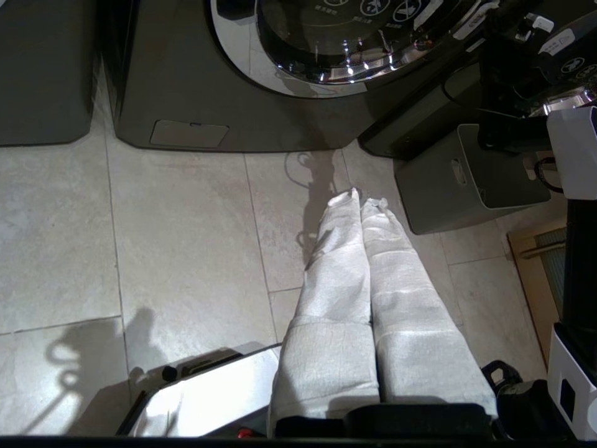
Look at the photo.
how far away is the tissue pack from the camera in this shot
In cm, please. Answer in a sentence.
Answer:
I can't find the tissue pack in this picture.
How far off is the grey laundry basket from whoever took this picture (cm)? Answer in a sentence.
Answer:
The depth is 111.2 centimetres.
